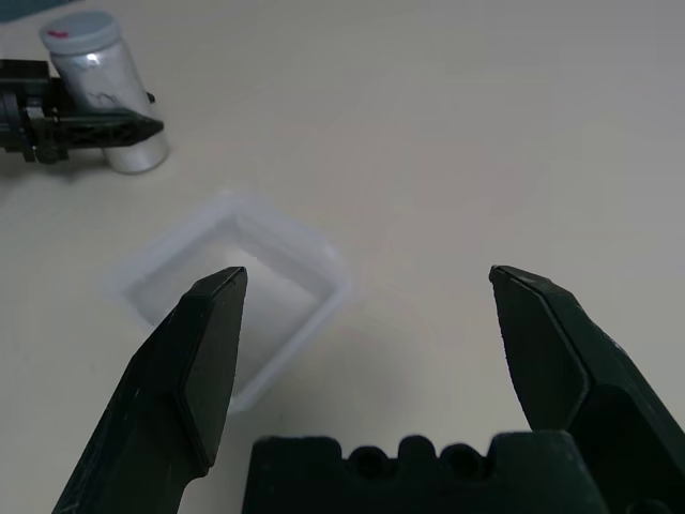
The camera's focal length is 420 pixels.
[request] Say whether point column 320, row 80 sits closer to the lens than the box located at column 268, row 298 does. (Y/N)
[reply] N
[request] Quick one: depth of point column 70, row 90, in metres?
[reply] The depth is 0.319m.
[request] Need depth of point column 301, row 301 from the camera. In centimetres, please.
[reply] Approximately 27.2cm.
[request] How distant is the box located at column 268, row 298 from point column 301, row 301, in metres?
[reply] approx 0.022m
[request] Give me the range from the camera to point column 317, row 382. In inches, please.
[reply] Close to 9.2in.
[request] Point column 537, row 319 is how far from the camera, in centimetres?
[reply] Roughly 9.5cm from the viewpoint.
